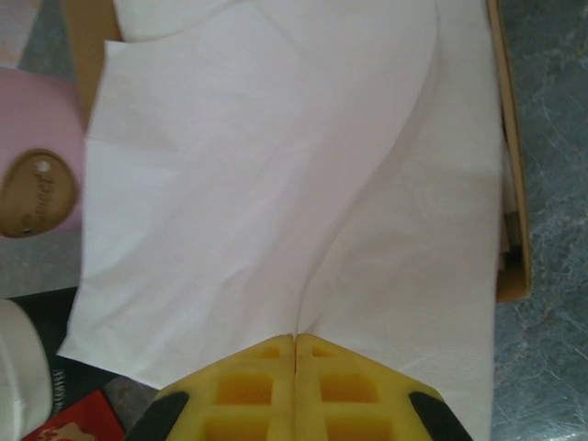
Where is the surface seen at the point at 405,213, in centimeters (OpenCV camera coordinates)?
(4.4, -0.2, 14.6)

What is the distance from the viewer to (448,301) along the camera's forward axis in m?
0.119

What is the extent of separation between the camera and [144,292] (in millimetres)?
192

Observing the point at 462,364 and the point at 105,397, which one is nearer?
the point at 462,364

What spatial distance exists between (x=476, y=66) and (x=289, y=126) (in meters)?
0.084

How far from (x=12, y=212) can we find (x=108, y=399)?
0.235 meters

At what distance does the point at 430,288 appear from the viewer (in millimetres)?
125

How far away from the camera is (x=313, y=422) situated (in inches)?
2.21

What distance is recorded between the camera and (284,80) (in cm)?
17.8

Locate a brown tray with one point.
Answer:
[510, 185]

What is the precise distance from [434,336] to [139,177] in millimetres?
179

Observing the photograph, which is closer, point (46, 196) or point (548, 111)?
point (548, 111)

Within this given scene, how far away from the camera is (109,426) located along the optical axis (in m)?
0.327

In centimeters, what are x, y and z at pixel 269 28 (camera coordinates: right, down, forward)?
(-1.4, -9.5, 17.9)

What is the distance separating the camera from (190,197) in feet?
0.654

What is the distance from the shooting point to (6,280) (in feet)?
1.405

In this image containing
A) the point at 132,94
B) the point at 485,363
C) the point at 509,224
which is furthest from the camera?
the point at 132,94

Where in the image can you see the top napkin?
(276,166)

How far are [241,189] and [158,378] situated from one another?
0.330ft
